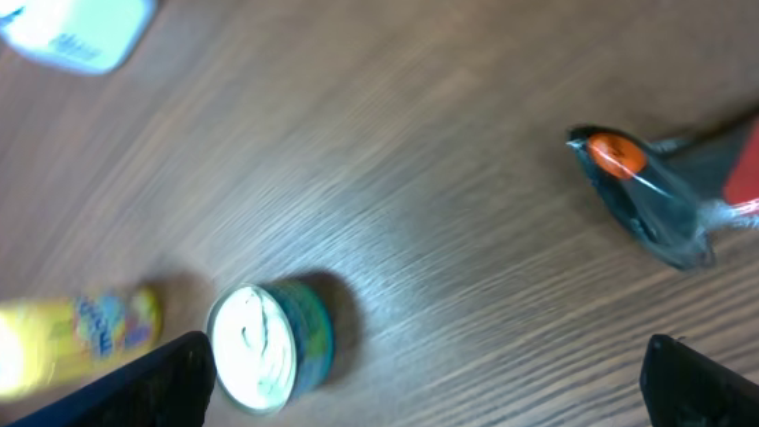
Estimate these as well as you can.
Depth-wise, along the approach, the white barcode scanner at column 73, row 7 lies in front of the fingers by 268 millimetres.
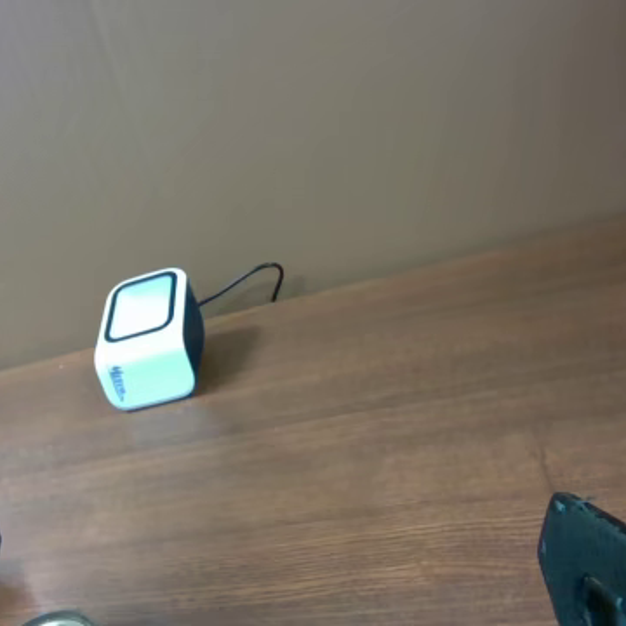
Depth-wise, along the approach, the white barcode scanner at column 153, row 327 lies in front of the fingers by 389 millimetres.
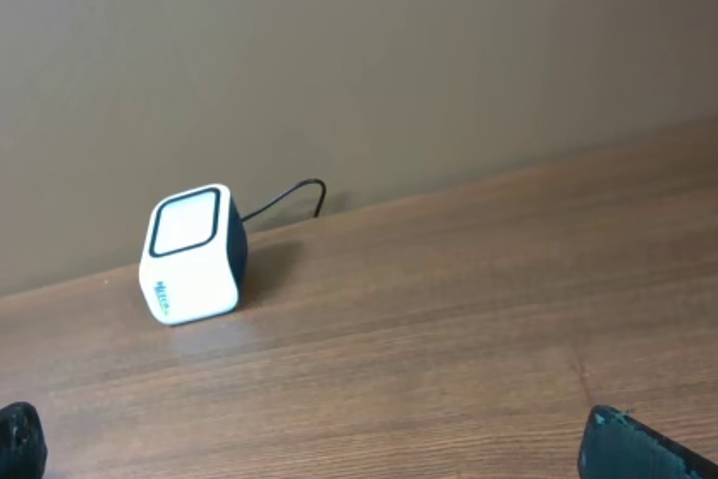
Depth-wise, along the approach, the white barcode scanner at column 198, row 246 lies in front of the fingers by 386 millimetres.
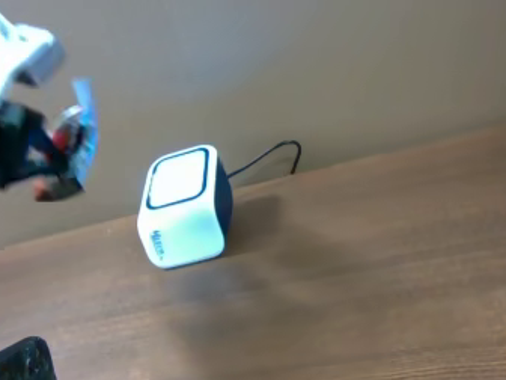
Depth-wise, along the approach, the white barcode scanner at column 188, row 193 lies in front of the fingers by 394 millimetres.
